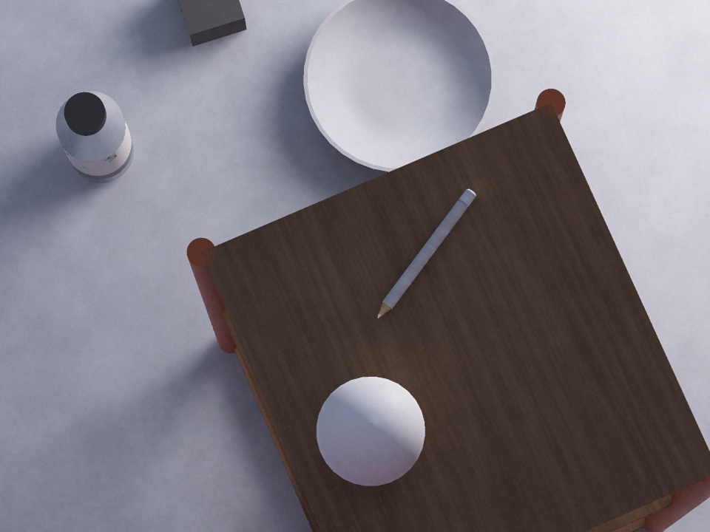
Q: Judging by the image, how wide do you think the ball @ x=370, y=431 is?
A: 0.2 feet or so.
Q: distance camera the pen @ x=427, y=251
A: I'd estimate 6.1 feet.
Q: whats closer to the camera the bowl @ x=398, y=79 or the ball @ x=370, y=431
A: That's the ball.
Q: Please report the distance between the lens and the bottle @ x=95, y=137.
A: The depth is 7.2 feet.
